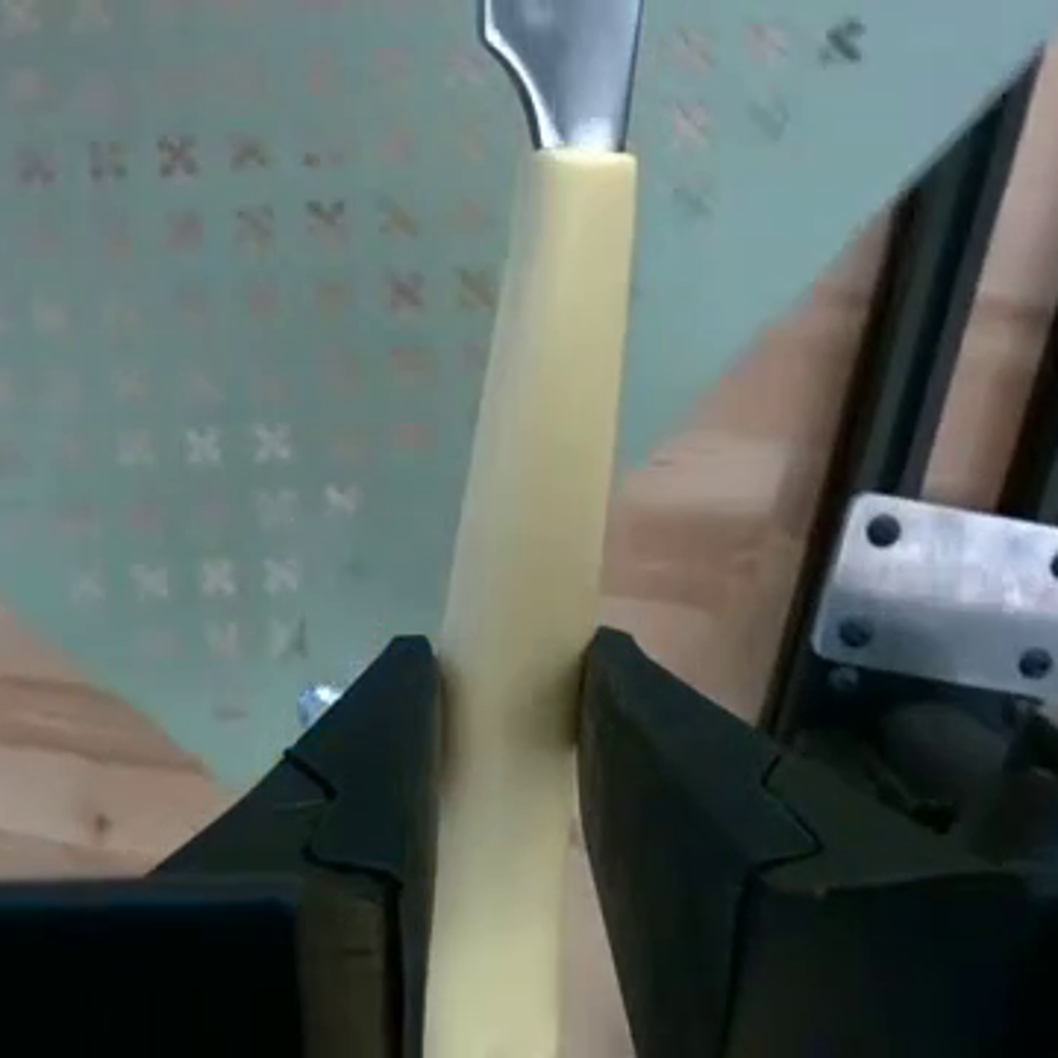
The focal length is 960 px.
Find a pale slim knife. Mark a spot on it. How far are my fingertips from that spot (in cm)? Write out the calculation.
Where the fingertips would meet: pixel (526, 685), depth ~ 10.9 cm
Pale slim knife: pixel (512, 797), depth ~ 10.5 cm
Forward = object depth - fingertip depth = 10.5 - 10.9 = -0.4 cm
Right of the fingertips ~ -0.2 cm
Down from the fingertips ~ 1.2 cm
Distance = sqrt(forward**2 + right**2 + down**2) = sqrt((-0.4)**2 + (-0.2)**2 + 1.2**2) = 1.3 cm
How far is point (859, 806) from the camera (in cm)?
6.7
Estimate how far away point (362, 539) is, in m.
0.160
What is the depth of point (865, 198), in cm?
14.9
